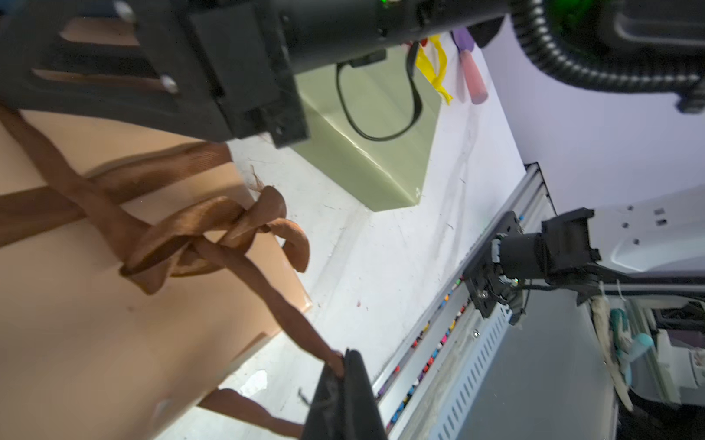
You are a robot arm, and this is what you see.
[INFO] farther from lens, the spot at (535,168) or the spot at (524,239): The spot at (535,168)
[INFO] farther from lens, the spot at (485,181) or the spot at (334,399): The spot at (485,181)
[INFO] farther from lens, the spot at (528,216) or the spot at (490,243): The spot at (528,216)
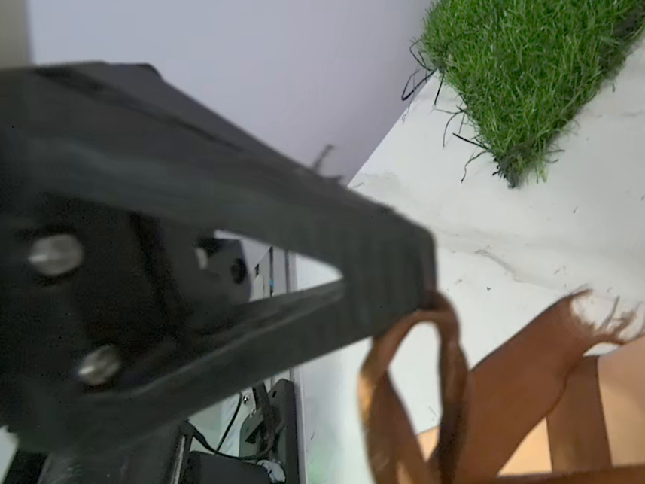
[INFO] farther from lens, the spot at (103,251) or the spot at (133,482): The spot at (133,482)
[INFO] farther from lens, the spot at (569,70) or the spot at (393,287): The spot at (569,70)
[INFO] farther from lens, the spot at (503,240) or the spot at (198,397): The spot at (503,240)
